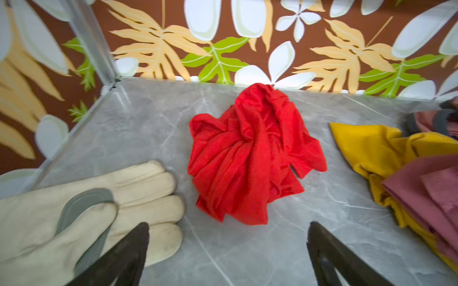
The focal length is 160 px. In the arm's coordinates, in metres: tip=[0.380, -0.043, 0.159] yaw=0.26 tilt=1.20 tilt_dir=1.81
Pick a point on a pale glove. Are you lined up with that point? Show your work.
Pale glove: pixel (138, 183)
Going straight down, the gripper lands at: (219, 266)
Error right in the picture ≈ -0.129 m
Error up in the picture ≈ 0.096 m
Picture right, in the arm's axes = (cos(yaw), sin(yaw)) = (cos(0.26), sin(0.26)) = (0.966, 0.257)
Picture up, in the arm's axes = (-sin(yaw), cos(yaw)) = (-0.257, 0.966)
Move = error right × picture right + error up × picture up = -0.129 × (0.966, 0.257) + 0.096 × (-0.257, 0.966) = (-0.149, 0.060) m
Target = tip + move = (0.380, -0.043) + (-0.149, 0.060) = (0.231, 0.017) m
Distance to move = √((-0.149)² + 0.060²) = 0.161 m
Lined up (within 0.02 m)? 0.161 ≥ 0.02, so no
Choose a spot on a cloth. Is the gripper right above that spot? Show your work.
Cloth: pixel (250, 153)
Going straight down, the gripper lands at: (219, 266)
Error right in the picture ≈ 0.040 m
Error up in the picture ≈ 0.121 m
Picture right, in the arm's axes = (cos(yaw), sin(yaw)) = (cos(0.26), sin(0.26)) = (0.966, 0.257)
Picture up, in the arm's axes = (-sin(yaw), cos(yaw)) = (-0.257, 0.966)
Move = error right × picture right + error up × picture up = 0.040 × (0.966, 0.257) + 0.121 × (-0.257, 0.966) = (0.008, 0.127) m
Target = tip + move = (0.380, -0.043) + (0.008, 0.127) = (0.388, 0.084) m
Distance to move = √(0.008² + 0.127²) = 0.127 m
Lined up (within 0.02 m)? 0.127 ≥ 0.02, so no
